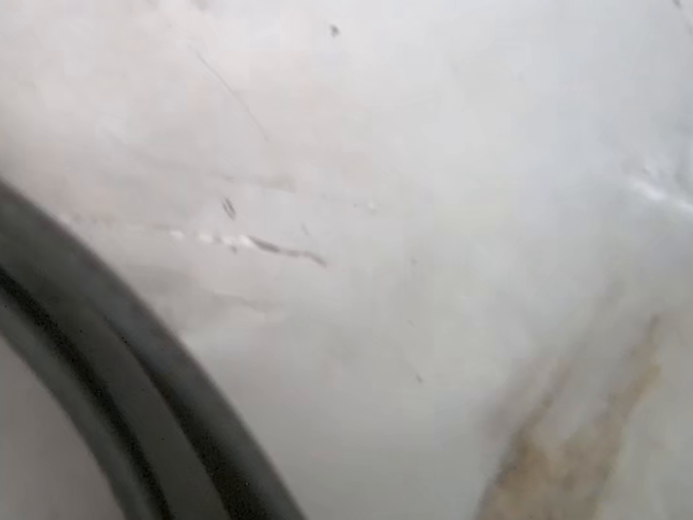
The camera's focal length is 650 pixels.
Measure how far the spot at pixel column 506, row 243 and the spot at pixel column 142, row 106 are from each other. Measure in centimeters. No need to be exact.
Roughly 6 cm
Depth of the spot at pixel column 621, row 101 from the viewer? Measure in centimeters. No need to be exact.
Roughly 13 cm
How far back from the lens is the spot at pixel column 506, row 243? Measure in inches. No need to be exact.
Roughly 5 in
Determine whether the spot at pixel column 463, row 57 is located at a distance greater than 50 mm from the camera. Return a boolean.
True
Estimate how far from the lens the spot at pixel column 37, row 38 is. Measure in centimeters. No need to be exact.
Roughly 9 cm
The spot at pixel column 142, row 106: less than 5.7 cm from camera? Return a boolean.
False
